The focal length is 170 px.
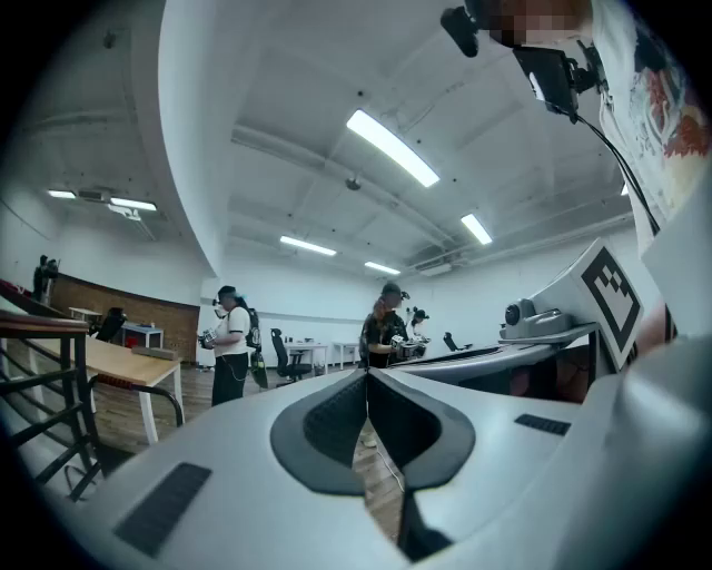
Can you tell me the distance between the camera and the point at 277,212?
3260mm

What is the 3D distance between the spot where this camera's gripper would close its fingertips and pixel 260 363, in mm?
1839

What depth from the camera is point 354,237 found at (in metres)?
4.273

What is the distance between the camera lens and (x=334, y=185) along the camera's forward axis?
2495 millimetres

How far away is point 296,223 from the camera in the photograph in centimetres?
353.9

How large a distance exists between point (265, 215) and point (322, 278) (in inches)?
97.78

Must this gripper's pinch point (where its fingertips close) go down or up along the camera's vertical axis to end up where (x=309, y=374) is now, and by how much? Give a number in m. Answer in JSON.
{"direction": "down", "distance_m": 2.140}

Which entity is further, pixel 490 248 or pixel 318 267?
pixel 318 267

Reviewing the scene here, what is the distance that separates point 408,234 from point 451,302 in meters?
2.364

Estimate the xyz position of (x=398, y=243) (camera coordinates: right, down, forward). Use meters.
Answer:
(0.997, -1.155, 4.473)

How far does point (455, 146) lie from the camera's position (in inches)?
74.35

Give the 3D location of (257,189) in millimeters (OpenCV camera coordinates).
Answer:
(-1967, -1796, 2606)

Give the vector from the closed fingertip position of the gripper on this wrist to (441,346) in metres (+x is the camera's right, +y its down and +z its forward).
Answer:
(2.325, 1.774, 4.459)

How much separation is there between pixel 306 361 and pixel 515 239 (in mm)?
6141

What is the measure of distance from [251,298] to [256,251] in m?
1.301

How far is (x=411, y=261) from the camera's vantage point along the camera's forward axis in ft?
17.525

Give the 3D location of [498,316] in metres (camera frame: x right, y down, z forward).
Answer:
(3.386, 0.780, 3.471)

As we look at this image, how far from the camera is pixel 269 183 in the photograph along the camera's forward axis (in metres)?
2.501

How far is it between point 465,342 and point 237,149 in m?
6.303

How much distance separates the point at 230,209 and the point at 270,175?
46.83 inches

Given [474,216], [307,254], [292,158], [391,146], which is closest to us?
[391,146]

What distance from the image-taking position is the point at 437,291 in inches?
198.79

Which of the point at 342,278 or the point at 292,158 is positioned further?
the point at 342,278

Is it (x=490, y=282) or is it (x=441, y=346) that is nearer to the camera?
(x=490, y=282)

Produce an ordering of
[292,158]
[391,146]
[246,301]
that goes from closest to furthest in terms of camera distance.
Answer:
[391,146] → [292,158] → [246,301]

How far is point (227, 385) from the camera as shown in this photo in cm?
118.1

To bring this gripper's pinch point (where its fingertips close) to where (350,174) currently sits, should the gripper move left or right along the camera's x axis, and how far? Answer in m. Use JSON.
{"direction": "left", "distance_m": 0.184}
